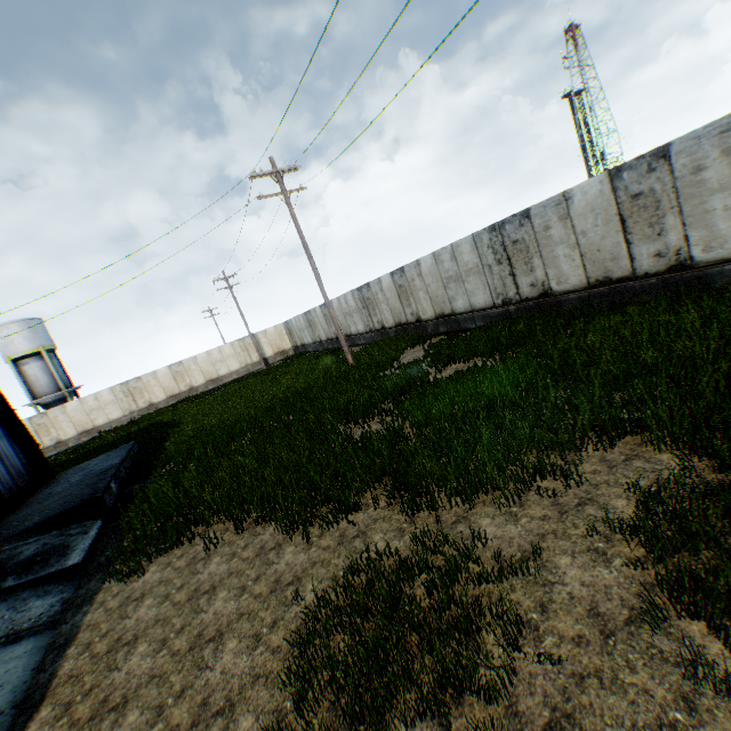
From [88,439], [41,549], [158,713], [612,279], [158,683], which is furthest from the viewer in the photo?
[88,439]

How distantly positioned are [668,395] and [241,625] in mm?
5994

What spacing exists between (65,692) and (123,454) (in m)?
12.1

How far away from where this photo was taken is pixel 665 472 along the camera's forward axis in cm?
408

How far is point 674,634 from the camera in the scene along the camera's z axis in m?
2.60

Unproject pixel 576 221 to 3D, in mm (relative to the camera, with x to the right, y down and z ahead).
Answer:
(6063, -4157, 10516)

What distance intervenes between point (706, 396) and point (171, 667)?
7114 millimetres

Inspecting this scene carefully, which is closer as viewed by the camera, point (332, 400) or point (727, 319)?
point (727, 319)

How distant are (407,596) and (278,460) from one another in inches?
209

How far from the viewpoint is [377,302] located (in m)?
21.4

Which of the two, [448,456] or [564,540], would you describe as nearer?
[564,540]

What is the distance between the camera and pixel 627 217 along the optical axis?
372 inches

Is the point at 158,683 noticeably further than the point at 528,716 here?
Yes

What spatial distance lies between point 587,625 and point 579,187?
10857mm

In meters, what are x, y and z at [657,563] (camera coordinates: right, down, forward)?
(2.48, 1.69, 3.11)

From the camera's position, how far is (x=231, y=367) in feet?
123

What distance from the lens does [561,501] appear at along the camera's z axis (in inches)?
167

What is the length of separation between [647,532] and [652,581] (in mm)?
492

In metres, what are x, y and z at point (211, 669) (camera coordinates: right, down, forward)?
(-1.59, 3.15, 3.78)

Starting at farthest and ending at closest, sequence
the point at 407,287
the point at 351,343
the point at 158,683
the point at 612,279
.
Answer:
the point at 351,343 → the point at 407,287 → the point at 612,279 → the point at 158,683

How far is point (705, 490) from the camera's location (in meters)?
3.38

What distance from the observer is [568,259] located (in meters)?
11.1

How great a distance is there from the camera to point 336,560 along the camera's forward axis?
15.5ft
